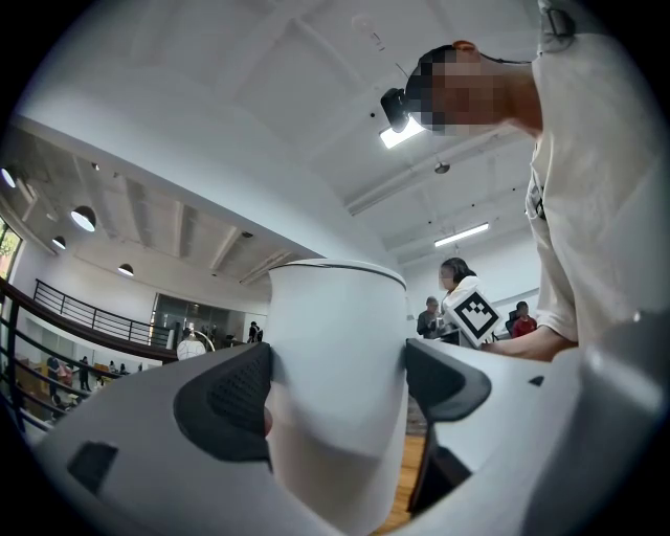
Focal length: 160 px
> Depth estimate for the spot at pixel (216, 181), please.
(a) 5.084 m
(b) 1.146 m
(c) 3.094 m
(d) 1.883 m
(b) 1.146 m
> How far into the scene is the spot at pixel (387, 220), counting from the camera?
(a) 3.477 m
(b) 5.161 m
(a) 3.477 m
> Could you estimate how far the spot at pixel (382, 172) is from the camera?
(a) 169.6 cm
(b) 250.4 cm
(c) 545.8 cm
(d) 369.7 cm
(b) 250.4 cm
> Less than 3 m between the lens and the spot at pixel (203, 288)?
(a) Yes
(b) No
(b) No
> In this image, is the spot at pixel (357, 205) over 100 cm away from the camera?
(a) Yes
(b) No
(a) Yes
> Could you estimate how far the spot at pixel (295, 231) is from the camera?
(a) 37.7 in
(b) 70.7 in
(b) 70.7 in
